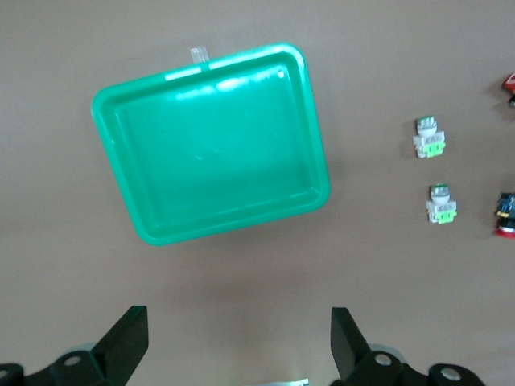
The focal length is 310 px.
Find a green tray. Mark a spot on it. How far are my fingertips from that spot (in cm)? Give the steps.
Where the fingertips would meet: at (240, 314), depth ≈ 16.4 cm
Green tray: at (211, 145), depth ≈ 51.4 cm
Forward = object depth - fingertip depth = 51.4 - 16.4 = 35.0 cm
Right of the fingertips ≈ -7.0 cm
Down from the fingertips ≈ -14.7 cm
Distance = √(forward² + right² + down²) = √(35.0² + (-7.0)² + (-14.7)²) = 38.6 cm
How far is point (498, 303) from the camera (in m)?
0.61
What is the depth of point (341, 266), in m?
0.58
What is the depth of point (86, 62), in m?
0.48
